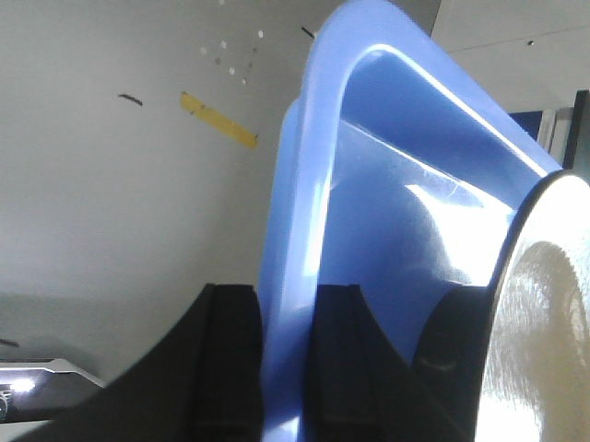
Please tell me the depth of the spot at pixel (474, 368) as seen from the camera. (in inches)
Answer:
Roughly 5.6in
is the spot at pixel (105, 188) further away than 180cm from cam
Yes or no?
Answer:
No
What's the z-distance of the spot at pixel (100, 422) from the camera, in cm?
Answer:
Roughly 6.2cm
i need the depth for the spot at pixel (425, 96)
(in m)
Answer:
Roughly 0.154m
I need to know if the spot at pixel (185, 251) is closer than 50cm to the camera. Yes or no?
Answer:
No
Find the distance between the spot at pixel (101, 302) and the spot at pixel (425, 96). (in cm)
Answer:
Roughly 108.9cm
